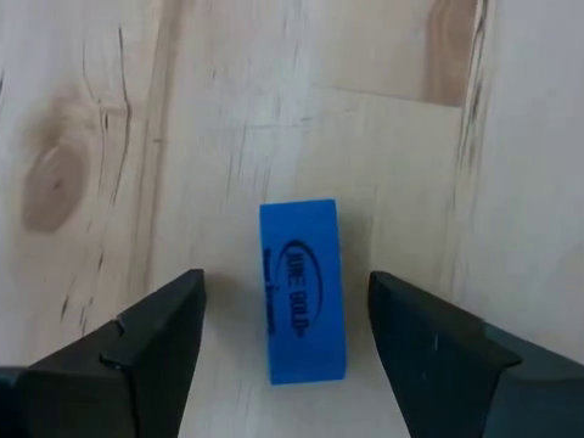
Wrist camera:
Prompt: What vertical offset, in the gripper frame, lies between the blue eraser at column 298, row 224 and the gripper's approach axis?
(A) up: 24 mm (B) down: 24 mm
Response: (A)

